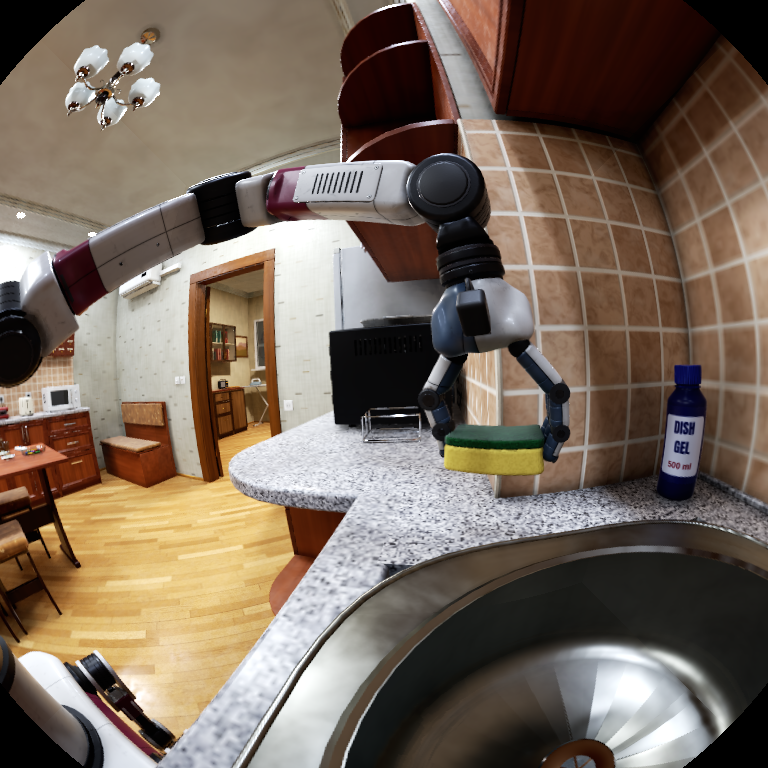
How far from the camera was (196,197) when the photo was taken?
27.0cm

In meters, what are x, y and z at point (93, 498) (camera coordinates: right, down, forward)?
(-2.936, 1.157, 1.750)

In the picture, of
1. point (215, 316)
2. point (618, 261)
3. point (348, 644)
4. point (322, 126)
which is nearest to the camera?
point (348, 644)

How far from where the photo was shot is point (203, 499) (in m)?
2.20

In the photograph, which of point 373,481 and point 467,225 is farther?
point 373,481

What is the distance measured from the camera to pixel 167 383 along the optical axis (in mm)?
2669

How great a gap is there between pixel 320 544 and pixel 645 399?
93.1 cm

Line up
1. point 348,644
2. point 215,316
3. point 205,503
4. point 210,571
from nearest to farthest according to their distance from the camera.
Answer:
point 348,644, point 210,571, point 205,503, point 215,316

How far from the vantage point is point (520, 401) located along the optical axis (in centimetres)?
37.2

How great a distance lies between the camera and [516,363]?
1.212ft

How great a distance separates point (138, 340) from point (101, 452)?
163.2 cm

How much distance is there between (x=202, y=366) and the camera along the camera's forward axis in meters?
2.63

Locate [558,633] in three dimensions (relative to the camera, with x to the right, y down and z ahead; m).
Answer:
(0.205, 0.294, 0.211)

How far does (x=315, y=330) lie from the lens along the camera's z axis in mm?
2279

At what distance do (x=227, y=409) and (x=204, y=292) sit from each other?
111.61 inches

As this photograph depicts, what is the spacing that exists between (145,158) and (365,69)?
7.983ft

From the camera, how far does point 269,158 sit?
6.283ft

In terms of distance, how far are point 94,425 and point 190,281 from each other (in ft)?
7.88

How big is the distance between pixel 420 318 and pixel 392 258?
0.32m

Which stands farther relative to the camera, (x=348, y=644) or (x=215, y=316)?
(x=215, y=316)

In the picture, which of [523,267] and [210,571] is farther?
[210,571]

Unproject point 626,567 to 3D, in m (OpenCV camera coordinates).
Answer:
(0.254, 0.192, 0.188)

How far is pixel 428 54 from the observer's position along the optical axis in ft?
1.27
